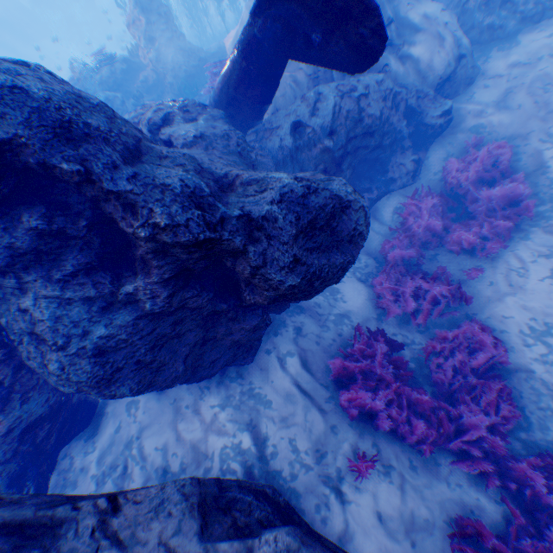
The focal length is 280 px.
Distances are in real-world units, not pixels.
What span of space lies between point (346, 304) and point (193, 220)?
506 cm

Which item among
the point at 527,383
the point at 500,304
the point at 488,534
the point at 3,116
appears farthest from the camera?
the point at 500,304

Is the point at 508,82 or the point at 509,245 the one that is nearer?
the point at 509,245

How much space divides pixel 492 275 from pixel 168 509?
25.2 ft

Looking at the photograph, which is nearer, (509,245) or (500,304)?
(500,304)

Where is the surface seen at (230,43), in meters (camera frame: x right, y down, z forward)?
(-2.06, -10.38, 12.33)

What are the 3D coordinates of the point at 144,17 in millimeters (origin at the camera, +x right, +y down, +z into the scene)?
(-5972, -11728, 12531)

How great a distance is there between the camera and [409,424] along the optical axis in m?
4.81

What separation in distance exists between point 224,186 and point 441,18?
31.8 ft

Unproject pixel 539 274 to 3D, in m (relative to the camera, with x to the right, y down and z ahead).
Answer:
(5.88, -0.05, 6.18)

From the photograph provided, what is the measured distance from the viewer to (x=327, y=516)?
3932mm

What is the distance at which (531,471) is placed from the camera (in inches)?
163

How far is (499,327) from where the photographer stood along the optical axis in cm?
596

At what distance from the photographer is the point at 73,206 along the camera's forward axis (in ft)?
12.3

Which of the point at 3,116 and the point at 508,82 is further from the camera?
the point at 508,82

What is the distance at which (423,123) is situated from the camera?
841 cm

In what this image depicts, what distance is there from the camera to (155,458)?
5.01 metres

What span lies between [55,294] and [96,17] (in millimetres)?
54556

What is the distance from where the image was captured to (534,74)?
7922 millimetres

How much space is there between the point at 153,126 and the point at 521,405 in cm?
951

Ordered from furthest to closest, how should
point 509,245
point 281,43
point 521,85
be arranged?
point 521,85
point 509,245
point 281,43

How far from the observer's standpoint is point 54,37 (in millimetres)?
22797

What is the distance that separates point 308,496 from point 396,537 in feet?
4.08
